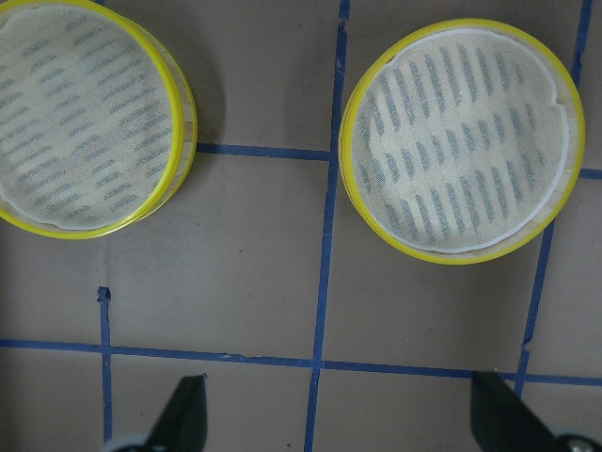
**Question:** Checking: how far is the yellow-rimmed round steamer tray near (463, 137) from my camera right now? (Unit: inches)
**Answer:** 17.2 in

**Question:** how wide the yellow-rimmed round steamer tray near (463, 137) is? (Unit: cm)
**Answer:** 22.0 cm

